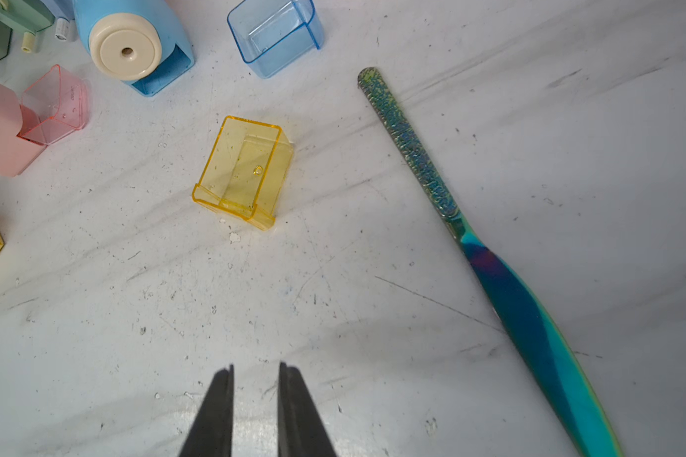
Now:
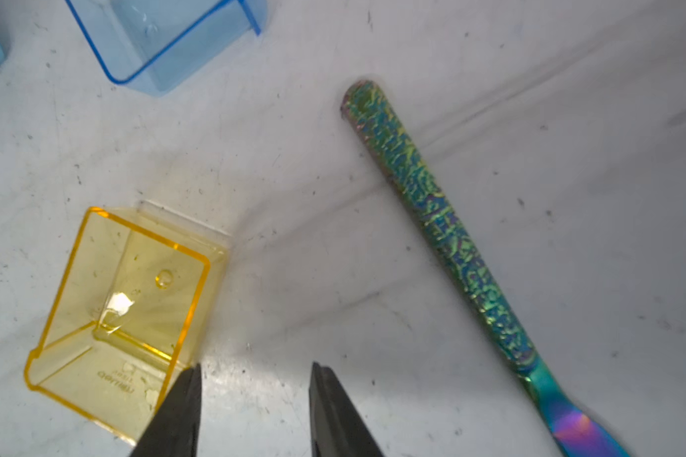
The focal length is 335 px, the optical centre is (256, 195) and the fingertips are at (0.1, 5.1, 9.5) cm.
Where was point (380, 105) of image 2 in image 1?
[376, 78]
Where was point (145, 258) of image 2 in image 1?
[248, 157]
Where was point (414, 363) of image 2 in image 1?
[387, 220]
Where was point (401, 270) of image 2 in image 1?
[383, 167]
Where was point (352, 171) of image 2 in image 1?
[361, 114]
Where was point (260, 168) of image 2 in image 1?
[311, 113]
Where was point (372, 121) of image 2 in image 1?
[371, 86]
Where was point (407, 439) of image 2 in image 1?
[379, 267]
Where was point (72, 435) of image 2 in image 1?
[186, 257]
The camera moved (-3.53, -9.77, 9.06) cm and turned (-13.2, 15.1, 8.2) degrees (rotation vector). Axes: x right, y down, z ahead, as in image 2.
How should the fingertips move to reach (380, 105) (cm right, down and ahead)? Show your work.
Same point in image 1: (376, 78)
Lens distortion: small, but non-square pixels can throw off triangulation
Depth by eye ~ 11.6 cm
Right of the camera ~ 4.3 cm
Down from the camera ~ -2.9 cm
Offset = (right, down, depth) - fingertips = (4.3, -2.9, 11.6) - (0.1, 5.1, 9.5) = (4.2, -8.0, 2.1) cm
If I closed now, would that point be between the fingertips? no
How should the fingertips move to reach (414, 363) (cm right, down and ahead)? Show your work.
Same point in image 1: (387, 220)
Lens distortion: small
Corrected for the turn = (387, 220) rotated by (13.2, -15.1, -8.2) degrees = (290, 131)
Parallax in y = 131 - 363 = -232 px
Pixels from centre = 131 - 195 = -64 px
Depth = (focal length * move down - pixels from centre * move ahead) / parallax = (335 * (-9.77) - (-64) * 9.06) / (-232) = (-3272.95 - (-579.84)) / (-232) = -2693.11 / (-232) = 11.6 cm
Right of the camera ~ 5.5 cm
Down from the camera ~ 5.4 cm
Offset = (right, down, depth) - fingertips = (5.5, 5.4, 11.6) - (0.1, 5.1, 9.5) = (5.4, 0.3, 2.1) cm
If I closed now, would that point be between the fingertips? no
